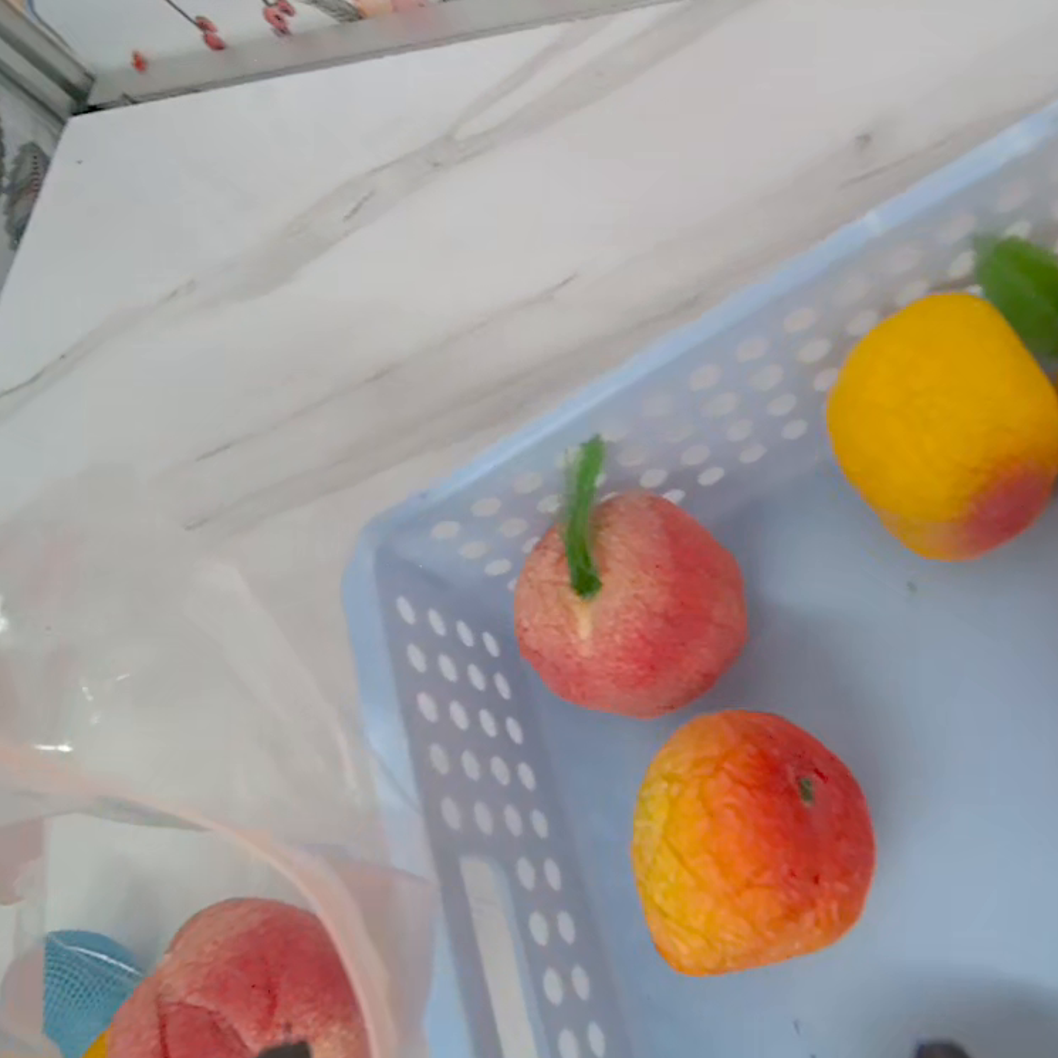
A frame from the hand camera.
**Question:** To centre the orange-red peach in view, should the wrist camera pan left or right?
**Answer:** right

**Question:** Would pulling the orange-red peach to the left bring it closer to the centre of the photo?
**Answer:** yes

